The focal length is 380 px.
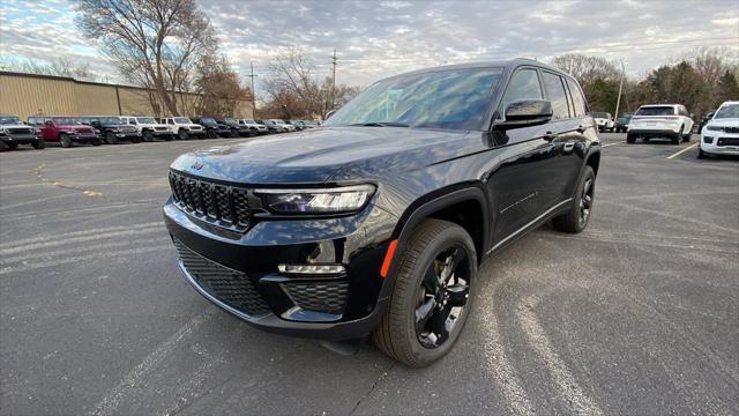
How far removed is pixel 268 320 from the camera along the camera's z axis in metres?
1.79

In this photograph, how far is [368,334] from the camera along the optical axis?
1918 millimetres

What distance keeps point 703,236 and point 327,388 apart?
4.92 metres

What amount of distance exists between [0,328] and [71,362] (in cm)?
85

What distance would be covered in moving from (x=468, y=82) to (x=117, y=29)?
4226 cm

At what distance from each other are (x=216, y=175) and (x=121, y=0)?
4262cm

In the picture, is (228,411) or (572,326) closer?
(228,411)

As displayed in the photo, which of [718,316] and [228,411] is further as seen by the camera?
[718,316]

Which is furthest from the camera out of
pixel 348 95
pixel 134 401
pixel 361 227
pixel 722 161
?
pixel 348 95

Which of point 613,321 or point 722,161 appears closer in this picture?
point 613,321

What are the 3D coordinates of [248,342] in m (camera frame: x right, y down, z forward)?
(-0.78, 0.87, 2.44)

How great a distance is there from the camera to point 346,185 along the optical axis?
1.67 metres

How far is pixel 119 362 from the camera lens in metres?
2.28

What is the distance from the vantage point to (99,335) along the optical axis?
100 inches

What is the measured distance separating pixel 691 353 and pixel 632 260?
165 cm

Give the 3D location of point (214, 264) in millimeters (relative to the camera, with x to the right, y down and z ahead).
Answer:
(-795, 287, 1936)

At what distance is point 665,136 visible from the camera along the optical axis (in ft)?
52.7

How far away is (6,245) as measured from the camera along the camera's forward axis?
4293 mm

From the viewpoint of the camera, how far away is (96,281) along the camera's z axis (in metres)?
3.38

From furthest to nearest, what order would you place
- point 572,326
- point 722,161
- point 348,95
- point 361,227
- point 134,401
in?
1. point 348,95
2. point 722,161
3. point 572,326
4. point 134,401
5. point 361,227

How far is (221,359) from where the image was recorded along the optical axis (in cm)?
228

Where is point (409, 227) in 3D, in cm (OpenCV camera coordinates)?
(19, 9, 184)

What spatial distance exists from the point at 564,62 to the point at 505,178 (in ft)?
269
